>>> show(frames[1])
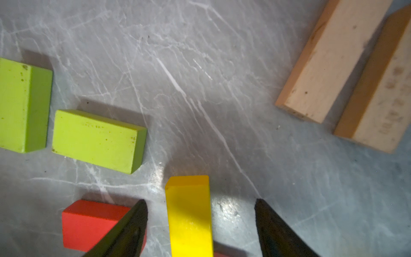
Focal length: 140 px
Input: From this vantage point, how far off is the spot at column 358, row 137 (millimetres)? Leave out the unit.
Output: 84
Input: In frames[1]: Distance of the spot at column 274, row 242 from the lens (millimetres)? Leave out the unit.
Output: 70
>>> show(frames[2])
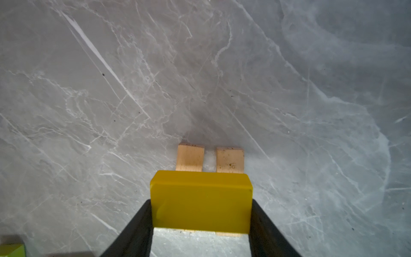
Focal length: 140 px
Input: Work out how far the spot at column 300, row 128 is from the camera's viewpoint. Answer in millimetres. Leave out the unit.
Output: 141
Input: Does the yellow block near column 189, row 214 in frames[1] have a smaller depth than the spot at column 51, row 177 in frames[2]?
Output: Yes.
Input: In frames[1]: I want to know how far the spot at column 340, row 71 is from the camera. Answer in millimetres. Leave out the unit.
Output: 80
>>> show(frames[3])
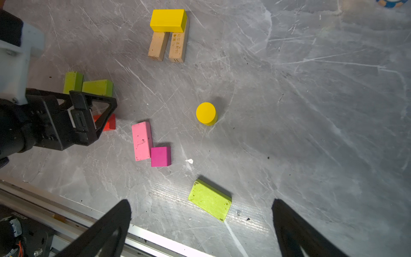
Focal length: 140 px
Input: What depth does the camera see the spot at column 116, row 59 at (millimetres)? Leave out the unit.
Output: 301
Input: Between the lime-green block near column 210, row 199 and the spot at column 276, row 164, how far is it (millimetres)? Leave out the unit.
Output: 108
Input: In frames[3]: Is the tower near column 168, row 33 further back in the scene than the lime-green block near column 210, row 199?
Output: Yes.
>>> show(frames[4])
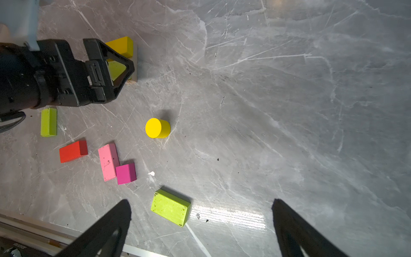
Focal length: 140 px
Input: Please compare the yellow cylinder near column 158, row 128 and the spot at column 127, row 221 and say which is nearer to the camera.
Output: spot at column 127, row 221
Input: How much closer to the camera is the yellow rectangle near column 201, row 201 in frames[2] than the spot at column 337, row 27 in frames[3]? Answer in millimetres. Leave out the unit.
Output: 129
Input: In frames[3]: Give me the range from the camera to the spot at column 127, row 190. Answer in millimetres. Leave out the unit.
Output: 261
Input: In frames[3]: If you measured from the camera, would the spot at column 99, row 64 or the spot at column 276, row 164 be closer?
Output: spot at column 276, row 164
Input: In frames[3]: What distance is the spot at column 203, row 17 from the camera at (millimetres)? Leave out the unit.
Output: 266
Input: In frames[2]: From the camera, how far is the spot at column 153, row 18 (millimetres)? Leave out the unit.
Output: 144
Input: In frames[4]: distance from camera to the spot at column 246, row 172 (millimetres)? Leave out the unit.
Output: 212
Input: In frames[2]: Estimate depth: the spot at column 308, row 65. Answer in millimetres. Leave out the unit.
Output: 139
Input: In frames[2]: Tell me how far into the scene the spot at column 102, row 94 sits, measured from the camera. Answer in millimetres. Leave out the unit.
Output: 148
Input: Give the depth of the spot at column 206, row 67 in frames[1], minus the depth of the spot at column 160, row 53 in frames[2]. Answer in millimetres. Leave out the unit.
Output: -43
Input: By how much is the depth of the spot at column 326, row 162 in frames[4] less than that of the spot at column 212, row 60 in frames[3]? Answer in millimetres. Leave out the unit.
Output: 67
